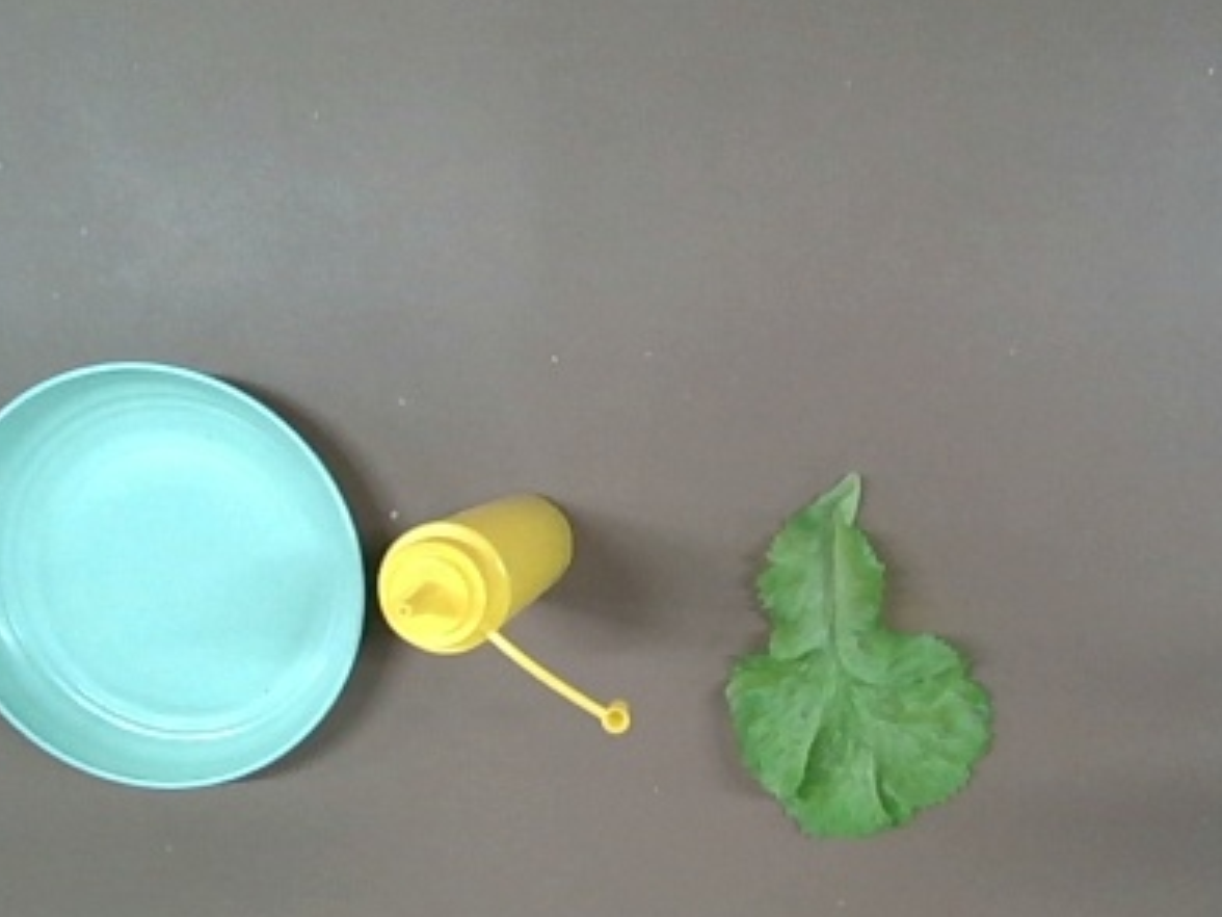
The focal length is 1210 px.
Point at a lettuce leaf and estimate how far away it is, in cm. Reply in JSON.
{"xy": [852, 678], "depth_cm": 55.9}
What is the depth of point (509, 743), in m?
0.583
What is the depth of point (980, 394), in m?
0.548
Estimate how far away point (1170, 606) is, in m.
0.562
